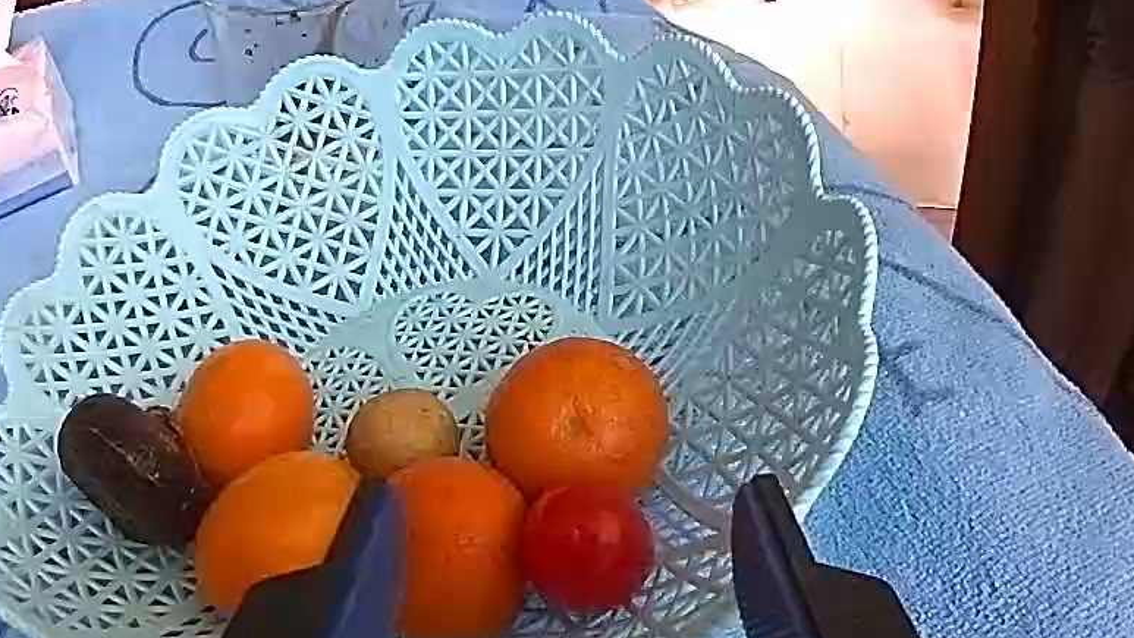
If the image is cropped to the columns between its right edge and the dark brown fruit at (126,455)'s center, is the red tomato at (583,541)'s center inside the crop?
a. yes
b. no
a. yes
If the arm picks up the red tomato at (583,541) and sets it down on the dark brown fruit at (126,455), is its sideways motion in the image rightward?
a. no
b. yes
a. no
